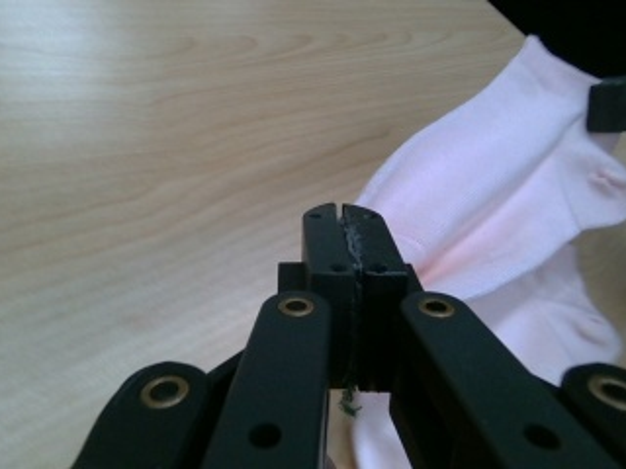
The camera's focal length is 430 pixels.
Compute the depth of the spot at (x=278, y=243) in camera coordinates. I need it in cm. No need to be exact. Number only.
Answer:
19
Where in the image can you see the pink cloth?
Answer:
(x=509, y=196)
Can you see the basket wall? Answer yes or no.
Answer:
No
